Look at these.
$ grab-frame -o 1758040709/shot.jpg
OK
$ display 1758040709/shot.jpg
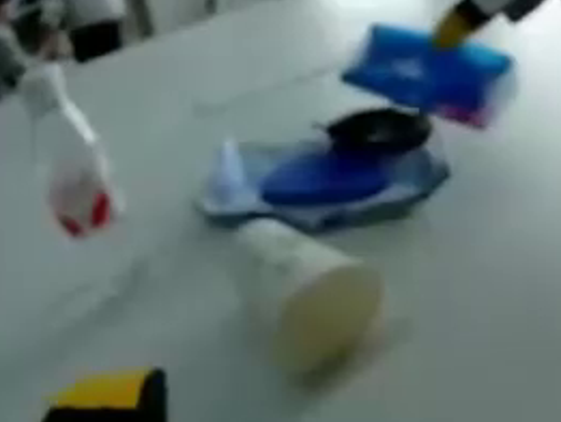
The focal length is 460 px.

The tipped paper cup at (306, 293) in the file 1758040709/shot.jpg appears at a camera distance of 22.9 cm.
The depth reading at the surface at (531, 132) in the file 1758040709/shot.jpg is 40.2 cm.
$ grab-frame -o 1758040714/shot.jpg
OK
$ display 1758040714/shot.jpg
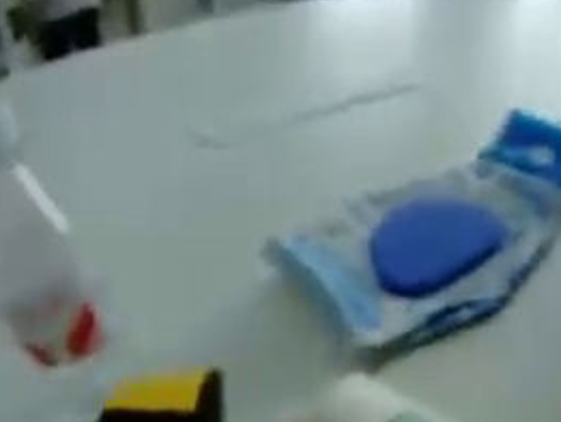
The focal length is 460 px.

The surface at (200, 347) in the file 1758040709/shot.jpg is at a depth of 29.1 cm.
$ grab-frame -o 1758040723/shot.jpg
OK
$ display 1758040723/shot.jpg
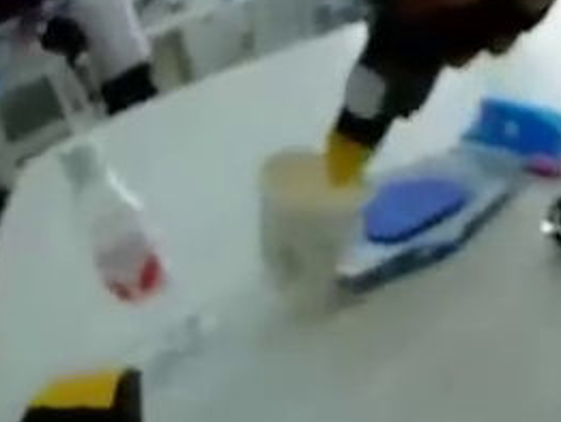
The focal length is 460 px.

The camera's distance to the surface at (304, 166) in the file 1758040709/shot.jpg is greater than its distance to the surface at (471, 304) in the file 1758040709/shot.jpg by 14.4 cm.
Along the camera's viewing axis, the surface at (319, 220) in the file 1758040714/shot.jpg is 33.4 cm out.
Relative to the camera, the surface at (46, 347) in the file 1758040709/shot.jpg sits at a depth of 31.6 cm.
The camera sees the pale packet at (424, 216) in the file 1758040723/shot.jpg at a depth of 37.9 cm.
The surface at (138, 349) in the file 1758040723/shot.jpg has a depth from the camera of 36.7 cm.
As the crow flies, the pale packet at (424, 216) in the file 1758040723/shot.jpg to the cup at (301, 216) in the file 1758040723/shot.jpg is 14.4 cm.
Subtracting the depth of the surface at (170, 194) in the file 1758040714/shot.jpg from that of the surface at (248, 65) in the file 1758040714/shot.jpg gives 26.7 cm.
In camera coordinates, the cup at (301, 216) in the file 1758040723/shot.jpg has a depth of 28.7 cm.
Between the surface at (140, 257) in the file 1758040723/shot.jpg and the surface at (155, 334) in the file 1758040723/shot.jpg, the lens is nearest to the surface at (140, 257) in the file 1758040723/shot.jpg.
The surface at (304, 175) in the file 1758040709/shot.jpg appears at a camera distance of 39.6 cm.
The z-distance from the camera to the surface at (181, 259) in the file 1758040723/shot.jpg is 46.3 cm.
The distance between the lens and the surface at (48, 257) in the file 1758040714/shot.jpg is 17.3 cm.
